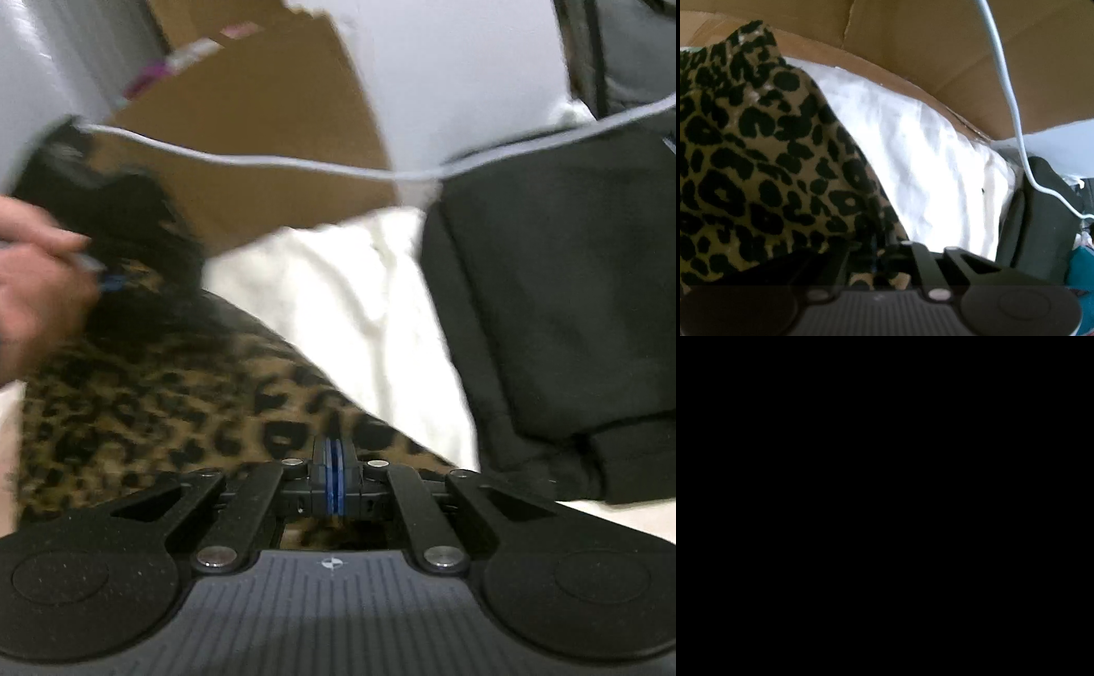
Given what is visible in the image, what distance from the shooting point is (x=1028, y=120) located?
0.789 ft

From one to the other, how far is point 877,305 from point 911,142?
167 mm

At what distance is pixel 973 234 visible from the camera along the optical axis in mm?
219

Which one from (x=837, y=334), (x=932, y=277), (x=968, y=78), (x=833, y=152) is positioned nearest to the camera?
(x=837, y=334)

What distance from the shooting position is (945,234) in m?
0.202

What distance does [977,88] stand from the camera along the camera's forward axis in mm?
225

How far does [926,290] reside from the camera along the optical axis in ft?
0.193

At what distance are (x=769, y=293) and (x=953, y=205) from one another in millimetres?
196

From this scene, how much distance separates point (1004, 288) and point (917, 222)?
140 mm

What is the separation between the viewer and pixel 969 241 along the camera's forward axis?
0.701 ft

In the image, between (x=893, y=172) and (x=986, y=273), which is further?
(x=893, y=172)

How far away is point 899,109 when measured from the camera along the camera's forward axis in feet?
0.672

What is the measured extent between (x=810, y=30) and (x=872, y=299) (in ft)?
0.835

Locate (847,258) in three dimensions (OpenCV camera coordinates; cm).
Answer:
(-1.8, 4.2, 8.9)

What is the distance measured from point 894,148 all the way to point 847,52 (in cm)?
13.5

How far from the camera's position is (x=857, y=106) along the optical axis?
190mm

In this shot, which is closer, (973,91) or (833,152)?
(833,152)

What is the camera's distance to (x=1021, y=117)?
0.793ft

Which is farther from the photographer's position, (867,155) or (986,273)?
(867,155)

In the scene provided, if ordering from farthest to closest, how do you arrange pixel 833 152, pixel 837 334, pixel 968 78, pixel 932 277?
pixel 968 78 > pixel 833 152 > pixel 932 277 > pixel 837 334

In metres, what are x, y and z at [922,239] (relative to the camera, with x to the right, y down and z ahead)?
(0.035, 0.069, 0.192)

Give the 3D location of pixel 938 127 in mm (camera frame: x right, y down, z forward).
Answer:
(54, -43, 213)

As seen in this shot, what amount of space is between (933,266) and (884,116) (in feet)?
0.508
